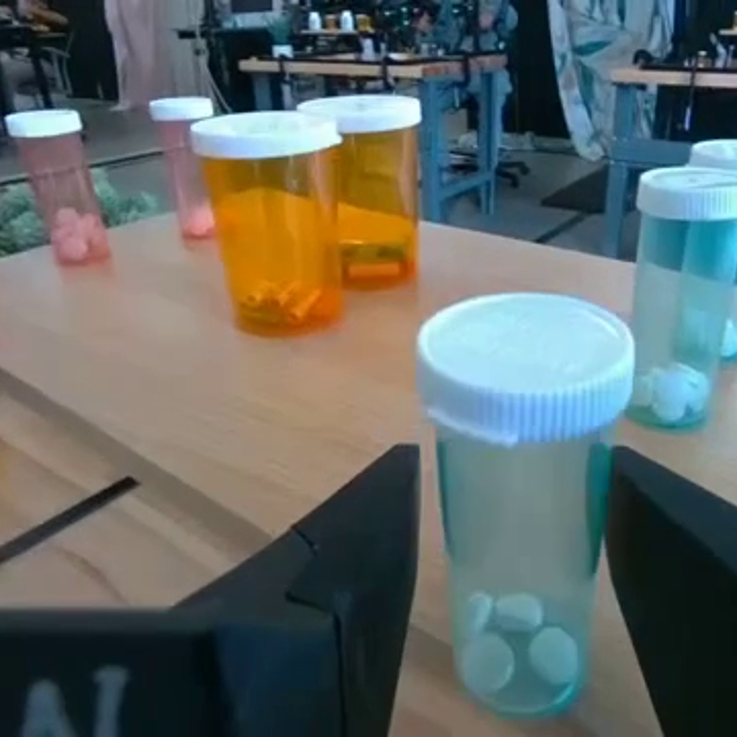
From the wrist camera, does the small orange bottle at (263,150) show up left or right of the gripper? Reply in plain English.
Relative to my fingers, the small orange bottle at (263,150) is on my left.

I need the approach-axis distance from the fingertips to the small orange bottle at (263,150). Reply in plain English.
The gripper's remaining advance to be level with the small orange bottle at (263,150) is 11.3 centimeters.

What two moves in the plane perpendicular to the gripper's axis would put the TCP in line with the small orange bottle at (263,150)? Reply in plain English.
The alignment correction needed for the small orange bottle at (263,150) in the gripper's own frame is 6.8 centimeters left and 4.6 centimeters up.

